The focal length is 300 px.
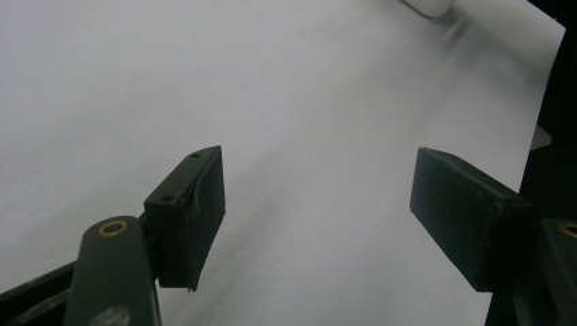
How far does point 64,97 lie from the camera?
0.527 feet

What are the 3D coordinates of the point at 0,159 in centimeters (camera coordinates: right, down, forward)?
(-13.4, -0.2, 13.7)

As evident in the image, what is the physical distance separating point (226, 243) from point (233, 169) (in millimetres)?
43

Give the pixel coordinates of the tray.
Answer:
[429,4]

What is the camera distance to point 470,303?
0.567 feet

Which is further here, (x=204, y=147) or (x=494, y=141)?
(x=494, y=141)

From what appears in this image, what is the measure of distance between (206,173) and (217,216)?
0.017 metres

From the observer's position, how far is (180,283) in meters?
0.073

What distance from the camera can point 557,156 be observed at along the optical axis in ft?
0.904

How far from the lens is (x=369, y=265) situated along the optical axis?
0.166 meters

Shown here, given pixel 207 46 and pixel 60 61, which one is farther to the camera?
pixel 207 46

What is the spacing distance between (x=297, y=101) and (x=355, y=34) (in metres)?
0.111

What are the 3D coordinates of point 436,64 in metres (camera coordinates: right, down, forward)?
(0.144, -0.096, 0.286)

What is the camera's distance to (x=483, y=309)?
0.173 meters

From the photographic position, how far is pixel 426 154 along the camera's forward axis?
99 millimetres

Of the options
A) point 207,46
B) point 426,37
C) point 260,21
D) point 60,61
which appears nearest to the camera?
point 60,61

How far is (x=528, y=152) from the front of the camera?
262mm

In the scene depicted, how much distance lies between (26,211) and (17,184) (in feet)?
0.048
